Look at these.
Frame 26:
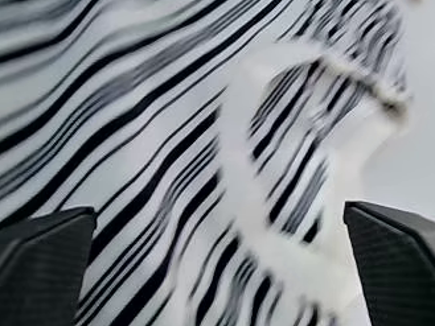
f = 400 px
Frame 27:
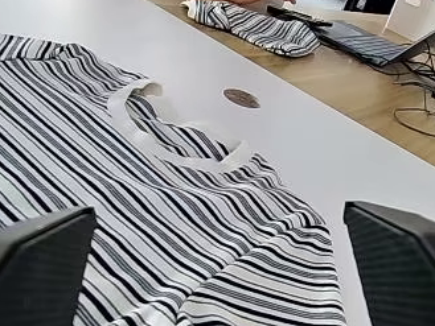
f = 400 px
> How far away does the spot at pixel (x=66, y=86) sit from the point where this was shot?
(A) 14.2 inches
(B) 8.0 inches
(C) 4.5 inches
(A) 14.2 inches
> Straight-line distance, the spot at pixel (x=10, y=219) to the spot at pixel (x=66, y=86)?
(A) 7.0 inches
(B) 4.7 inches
(A) 7.0 inches
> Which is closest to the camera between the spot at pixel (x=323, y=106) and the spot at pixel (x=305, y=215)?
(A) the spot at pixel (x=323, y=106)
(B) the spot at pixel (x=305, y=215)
(B) the spot at pixel (x=305, y=215)
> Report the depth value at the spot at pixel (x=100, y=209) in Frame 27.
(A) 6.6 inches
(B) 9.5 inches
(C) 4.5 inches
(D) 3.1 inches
(B) 9.5 inches
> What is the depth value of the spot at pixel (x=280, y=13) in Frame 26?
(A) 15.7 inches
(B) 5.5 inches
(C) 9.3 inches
(C) 9.3 inches
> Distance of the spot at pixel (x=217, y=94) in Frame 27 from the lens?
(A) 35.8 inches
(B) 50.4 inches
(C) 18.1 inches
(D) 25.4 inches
(C) 18.1 inches
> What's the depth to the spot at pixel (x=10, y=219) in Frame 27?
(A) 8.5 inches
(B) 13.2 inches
(A) 8.5 inches
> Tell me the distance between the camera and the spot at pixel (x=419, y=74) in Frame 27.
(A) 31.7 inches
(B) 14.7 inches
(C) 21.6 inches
(A) 31.7 inches
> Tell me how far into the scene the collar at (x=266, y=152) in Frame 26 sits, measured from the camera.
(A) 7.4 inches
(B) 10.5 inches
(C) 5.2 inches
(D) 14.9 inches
(A) 7.4 inches
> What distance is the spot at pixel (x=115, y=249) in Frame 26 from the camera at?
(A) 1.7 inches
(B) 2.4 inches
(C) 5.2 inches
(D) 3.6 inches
(C) 5.2 inches
